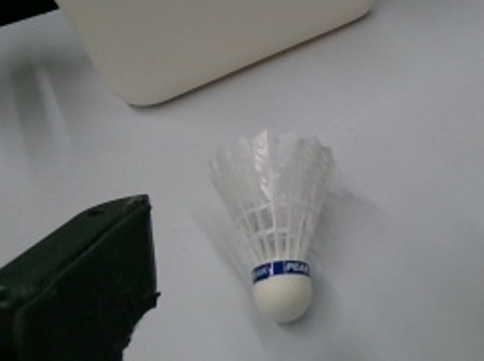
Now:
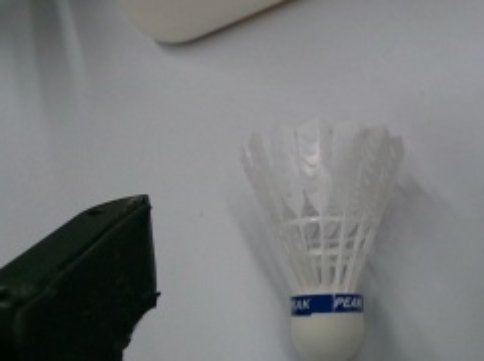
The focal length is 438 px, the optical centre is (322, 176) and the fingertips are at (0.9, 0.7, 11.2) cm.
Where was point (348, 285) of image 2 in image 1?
[297, 255]
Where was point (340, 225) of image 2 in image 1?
[287, 209]
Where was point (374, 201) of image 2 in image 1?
[313, 193]
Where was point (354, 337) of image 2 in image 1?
[304, 295]
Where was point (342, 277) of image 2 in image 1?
[291, 248]
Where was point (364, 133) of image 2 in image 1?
[301, 141]
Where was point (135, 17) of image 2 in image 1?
[113, 82]
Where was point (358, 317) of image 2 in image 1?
[306, 280]
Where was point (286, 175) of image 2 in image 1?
[244, 175]
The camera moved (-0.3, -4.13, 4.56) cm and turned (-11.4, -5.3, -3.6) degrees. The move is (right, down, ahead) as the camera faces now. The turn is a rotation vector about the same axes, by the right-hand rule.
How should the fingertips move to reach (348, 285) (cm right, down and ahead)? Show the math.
Match in image 1: (297, 255)
Lens distortion: small
With the camera's turn undone = (297, 255) rotated by (11.4, 5.3, 3.6) degrees = (336, 167)
Parallax in y = 167 - 285 = -118 px
Pixels from centre = 167 - 176 = -9 px
Depth = (focal length * move down - pixels from centre * move ahead) / parallax = (438 * (-4.13) - (-9) * 4.56) / (-118) = (-1808.94 - (-41.04)) / (-118) = -1767.9 / (-118) = 15.0 cm
Right of the camera = (x - centre x) * depth / focal length = (348 - 322) * 15.0 / 438 = 0.9 cm
Down from the camera = (y - centre y) * depth / focal length = (285 - 176) * 15.0 / 438 = 3.7 cm
From the fingertips = (right, down, depth) - fingertips = (0.9, 3.7, 15.0) - (0.9, 0.7, 11.2) = (0.0, 3.0, 3.8) cm
Would closing now pinch that exact spot? no
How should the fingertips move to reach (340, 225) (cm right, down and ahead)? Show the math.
Match in image 1: (287, 209)
Lens distortion: small
With the camera's turn undone = (287, 209) rotated by (11.4, 5.3, 3.6) degrees = (328, 121)
Parallax in y = 121 - 225 = -104 px
Pixels from centre = 121 - 176 = -55 px
Depth = (focal length * move down - pixels from centre * move ahead) / parallax = (438 * (-4.13) - (-55) * 4.56) / (-104) = (-1808.94 - (-250.8)) / (-104) = -1558.14 / (-104) = 15.0 cm
Right of the camera = (x - centre x) * depth / focal length = (340 - 322) * 15.0 / 438 = 0.6 cm
Down from the camera = (y - centre y) * depth / focal length = (225 - 176) * 15.0 / 438 = 1.7 cm
From the fingertips = (right, down, depth) - fingertips = (0.6, 1.7, 15.0) - (0.9, 0.7, 11.2) = (-0.3, 1.0, 3.8) cm
Would closing now pinch that exact spot? no
